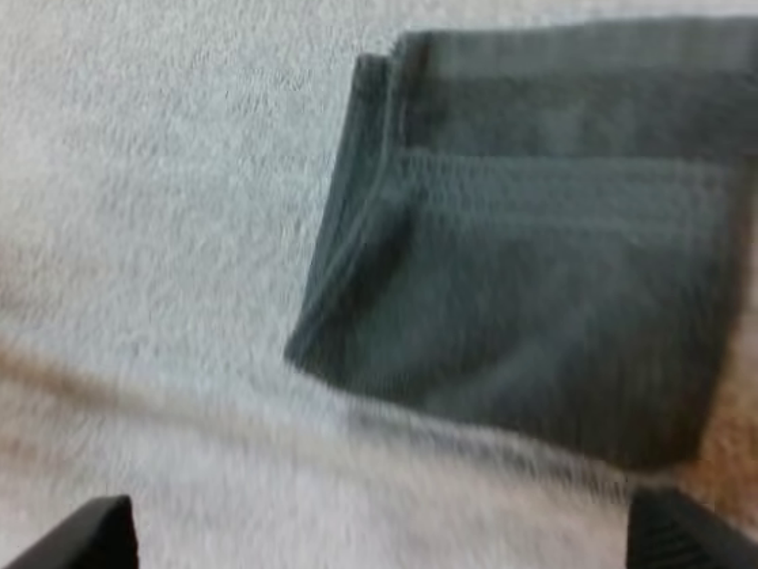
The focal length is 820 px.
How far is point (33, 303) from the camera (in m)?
0.44
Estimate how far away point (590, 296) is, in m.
0.32
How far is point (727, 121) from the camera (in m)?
0.30
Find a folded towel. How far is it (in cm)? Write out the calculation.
Location: (541, 242)
Endpoints: (488, 425), (588, 23)
Span in the image = √((588 - 488)² + (425 - 23)²) = 414 px
Actual span ≈ 16.1 cm
Distance from the camera = focal length · actual span / span in the image = 820 · 16.1 / 414 = 31.9 cm
